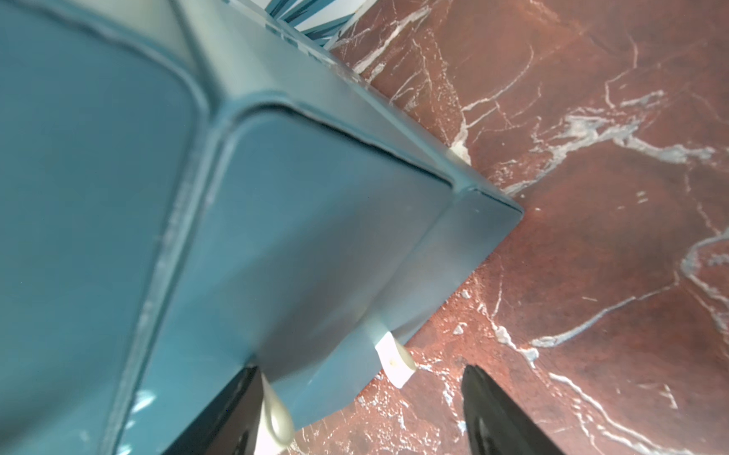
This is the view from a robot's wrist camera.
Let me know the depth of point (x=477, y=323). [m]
0.162 m
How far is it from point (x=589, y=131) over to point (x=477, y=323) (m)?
0.106 m
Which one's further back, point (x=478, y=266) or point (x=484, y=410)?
Point (x=478, y=266)
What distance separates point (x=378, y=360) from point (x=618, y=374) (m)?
0.116 m
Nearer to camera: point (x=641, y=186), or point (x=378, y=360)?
Point (x=641, y=186)
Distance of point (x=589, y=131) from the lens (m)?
0.134 m
